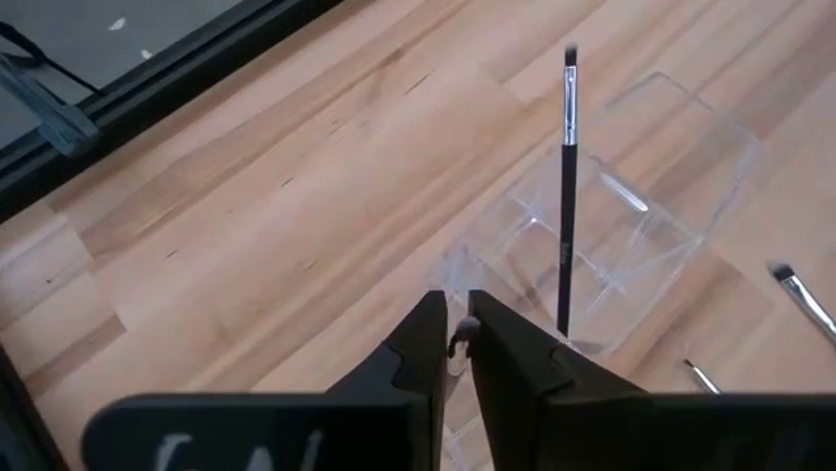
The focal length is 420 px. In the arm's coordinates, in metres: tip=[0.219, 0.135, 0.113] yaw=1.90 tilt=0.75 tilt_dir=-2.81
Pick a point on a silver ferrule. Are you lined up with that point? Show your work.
Silver ferrule: at (793, 287)
Where the gripper would land if lowered vertically: (442, 369)
Gap right in the picture ~ 0.200 m
Gap up in the picture ~ 0.043 m
Picture right, in the arm's axes = (cos(yaw), sin(yaw)) = (cos(1.90), sin(1.90)) = (-0.323, 0.946)
Picture up, in the arm's axes = (-sin(yaw), cos(yaw)) = (-0.946, -0.323)
Move = gap right * picture right + gap up * picture up = 0.200 * (-0.323, 0.946) + 0.043 * (-0.946, -0.323) = (-0.105, 0.175) m
Target = tip + move = (0.219, 0.135) + (-0.105, 0.175) = (0.114, 0.310) m
Length of the move = sqrt((-0.105)**2 + 0.175**2) = 0.204 m
Lined up (within 0.02 m)? 0.204 >= 0.02, so no
